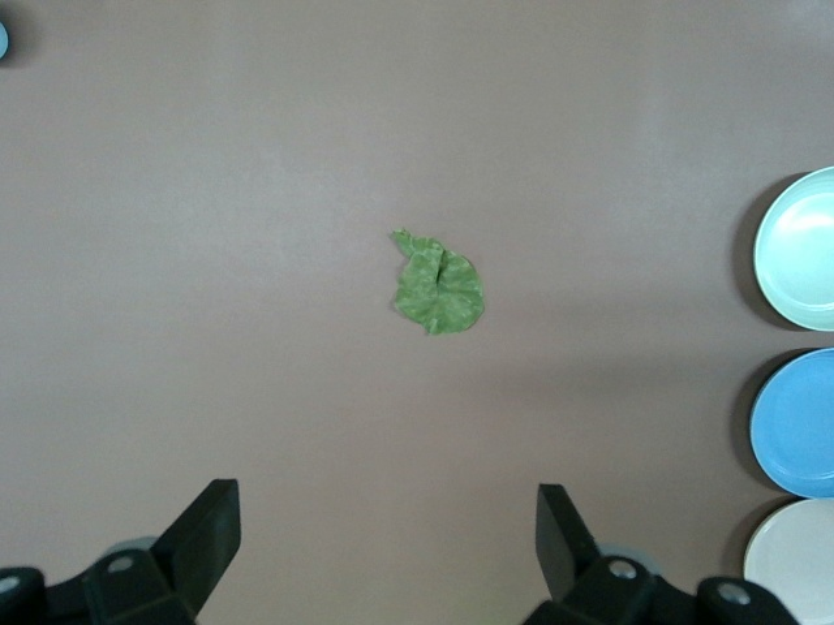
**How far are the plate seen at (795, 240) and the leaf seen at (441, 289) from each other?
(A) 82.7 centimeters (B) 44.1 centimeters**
(B) 44.1 centimeters

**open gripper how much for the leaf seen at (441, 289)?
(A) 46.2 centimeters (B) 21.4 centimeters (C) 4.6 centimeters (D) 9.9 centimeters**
(D) 9.9 centimeters

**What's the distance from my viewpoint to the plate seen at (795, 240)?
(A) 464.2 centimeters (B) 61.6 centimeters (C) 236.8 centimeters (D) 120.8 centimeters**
(B) 61.6 centimeters

